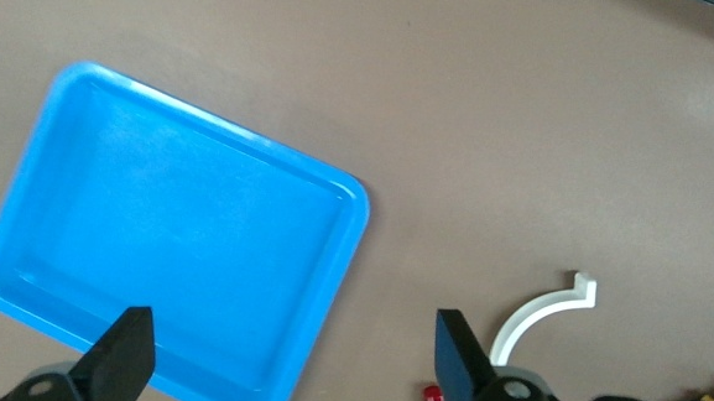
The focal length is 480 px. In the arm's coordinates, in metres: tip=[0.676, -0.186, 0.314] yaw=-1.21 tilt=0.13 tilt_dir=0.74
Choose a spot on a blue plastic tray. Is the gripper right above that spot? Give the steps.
Blue plastic tray: pixel (145, 201)
Going straight down, the gripper lands at: (330, 227)
Error right in the image ~ -0.189 m
Error up in the image ~ 0.029 m
Image right, in the arm's axes = (cos(yaw), sin(yaw)) = (cos(-1.21), sin(-1.21)) = (0.353, -0.936)
Image up, in the arm's axes = (-sin(yaw), cos(yaw)) = (0.936, 0.353)
Move = error right * image right + error up * image up = -0.189 * (0.353, -0.936) + 0.029 * (0.936, 0.353) = (-0.040, 0.187) m
New position = tip + move = (0.676, -0.186) + (-0.040, 0.187) = (0.636, 0.001) m
Length of the move = sqrt((-0.040)**2 + 0.187**2) = 0.191 m
Lined up (within 0.02 m)? 0.191 >= 0.02, so no
